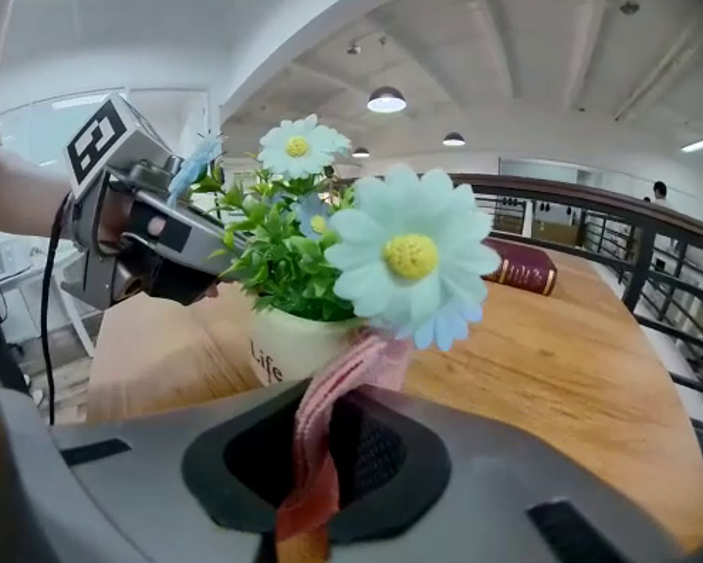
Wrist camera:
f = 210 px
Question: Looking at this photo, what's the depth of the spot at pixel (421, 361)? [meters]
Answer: About 0.190 m.

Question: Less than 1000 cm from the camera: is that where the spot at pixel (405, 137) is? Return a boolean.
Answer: true

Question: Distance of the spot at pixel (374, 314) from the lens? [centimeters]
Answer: Looks like 8.8 cm.

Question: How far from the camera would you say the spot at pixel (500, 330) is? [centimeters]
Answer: The camera is 22.7 cm from the spot at pixel (500, 330).

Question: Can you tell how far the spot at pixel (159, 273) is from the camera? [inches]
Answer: 5.4 in or so.

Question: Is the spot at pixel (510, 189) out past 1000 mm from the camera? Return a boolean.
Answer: false

